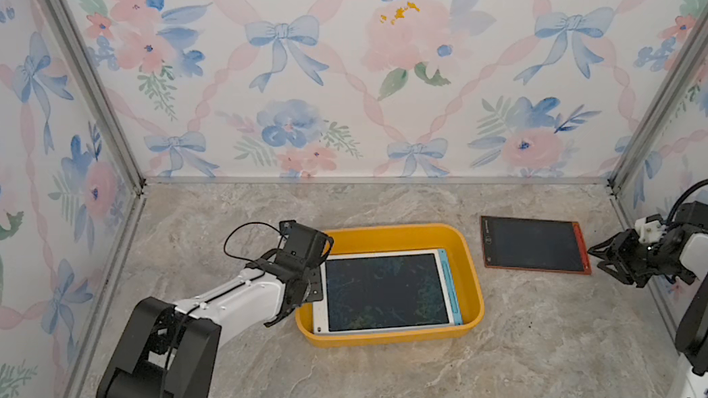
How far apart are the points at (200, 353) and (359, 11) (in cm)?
72.0
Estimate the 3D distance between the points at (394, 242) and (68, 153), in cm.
68.7
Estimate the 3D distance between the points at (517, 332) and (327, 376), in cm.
37.7
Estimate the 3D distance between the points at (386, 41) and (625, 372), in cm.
76.8
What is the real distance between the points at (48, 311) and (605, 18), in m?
1.167
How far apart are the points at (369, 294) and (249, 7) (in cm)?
59.0
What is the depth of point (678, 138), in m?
1.054
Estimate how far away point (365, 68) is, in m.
1.035
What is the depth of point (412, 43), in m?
0.990
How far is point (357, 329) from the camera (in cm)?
95.3
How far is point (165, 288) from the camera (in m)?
1.039
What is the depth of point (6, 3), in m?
0.804
